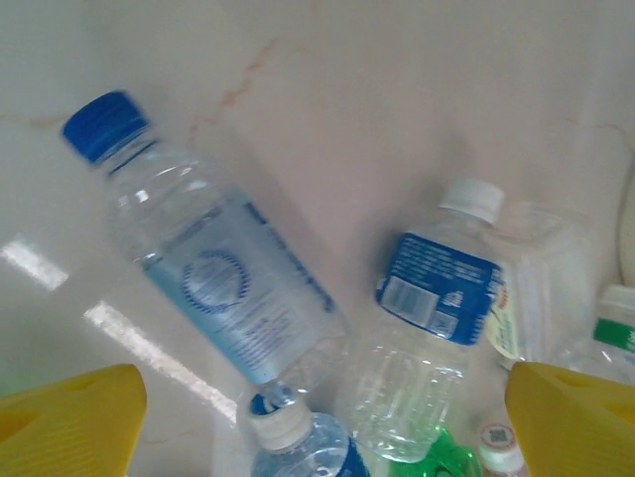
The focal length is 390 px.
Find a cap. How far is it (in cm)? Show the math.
Location: (111, 119)
Endpoints: (72, 146), (134, 105)
Apparent size = sqrt((134 - 72)^2 + (146 - 105)^2) = 74 px
Real size: about 3.0 cm
Distance = focal length * real size / apparent size = 390 * 3.0 / 74 = 15.8 cm
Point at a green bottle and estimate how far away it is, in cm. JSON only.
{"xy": [448, 459], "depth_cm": 24.8}
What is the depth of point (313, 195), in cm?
23.1
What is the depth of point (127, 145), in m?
0.16
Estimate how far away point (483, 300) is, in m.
0.20
